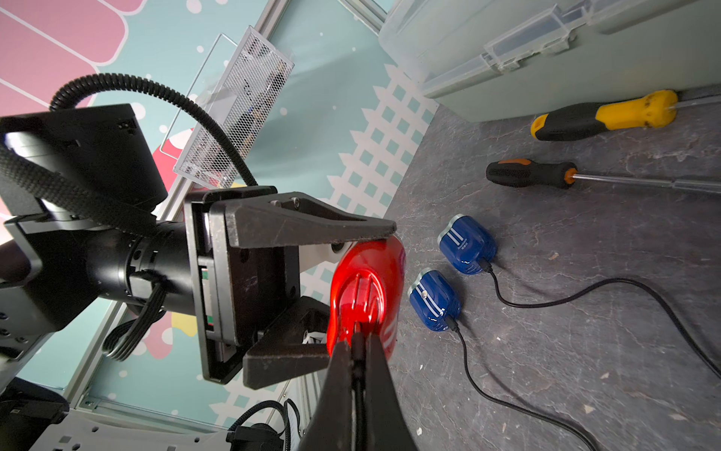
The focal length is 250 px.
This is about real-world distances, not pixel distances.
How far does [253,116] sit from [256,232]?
383 mm

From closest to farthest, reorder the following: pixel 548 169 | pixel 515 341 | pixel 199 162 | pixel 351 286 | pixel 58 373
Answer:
pixel 351 286 < pixel 515 341 < pixel 548 169 < pixel 199 162 < pixel 58 373

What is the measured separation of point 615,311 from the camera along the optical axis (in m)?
0.18

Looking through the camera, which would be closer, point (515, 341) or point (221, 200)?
point (221, 200)

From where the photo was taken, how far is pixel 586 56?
21.4cm

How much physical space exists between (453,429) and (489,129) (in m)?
0.38

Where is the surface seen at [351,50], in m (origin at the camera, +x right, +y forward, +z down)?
(-0.007, 0.614, -0.381)

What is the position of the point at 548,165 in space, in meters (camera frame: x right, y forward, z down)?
(0.199, 0.258, -0.051)

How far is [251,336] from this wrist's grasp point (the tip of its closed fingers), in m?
0.08

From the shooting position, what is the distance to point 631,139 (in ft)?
0.73

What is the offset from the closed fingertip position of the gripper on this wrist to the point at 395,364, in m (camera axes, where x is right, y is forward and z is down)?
(0.057, 0.259, 0.141)

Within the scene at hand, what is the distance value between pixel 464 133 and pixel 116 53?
27.08 inches

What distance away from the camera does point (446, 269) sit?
0.35 meters

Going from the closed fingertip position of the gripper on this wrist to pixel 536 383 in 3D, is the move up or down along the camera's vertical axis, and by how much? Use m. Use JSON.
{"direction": "down", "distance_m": 0.075}

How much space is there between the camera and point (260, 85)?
434mm

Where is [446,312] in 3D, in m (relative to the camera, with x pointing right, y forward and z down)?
(0.105, 0.288, 0.100)

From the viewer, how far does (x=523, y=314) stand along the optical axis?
23.8cm

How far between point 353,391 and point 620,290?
0.752 ft

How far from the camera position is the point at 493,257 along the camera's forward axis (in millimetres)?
288

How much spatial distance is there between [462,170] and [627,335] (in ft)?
0.94

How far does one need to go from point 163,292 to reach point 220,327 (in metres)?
0.04

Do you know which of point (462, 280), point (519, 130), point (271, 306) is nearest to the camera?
point (271, 306)

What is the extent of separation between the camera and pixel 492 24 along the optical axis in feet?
0.79

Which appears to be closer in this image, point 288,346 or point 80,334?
point 288,346

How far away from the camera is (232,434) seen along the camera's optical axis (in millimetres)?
335

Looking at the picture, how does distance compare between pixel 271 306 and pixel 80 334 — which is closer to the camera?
pixel 271 306

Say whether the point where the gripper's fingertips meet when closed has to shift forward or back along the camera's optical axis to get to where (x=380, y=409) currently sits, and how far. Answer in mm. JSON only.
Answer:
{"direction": "back", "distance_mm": 31}
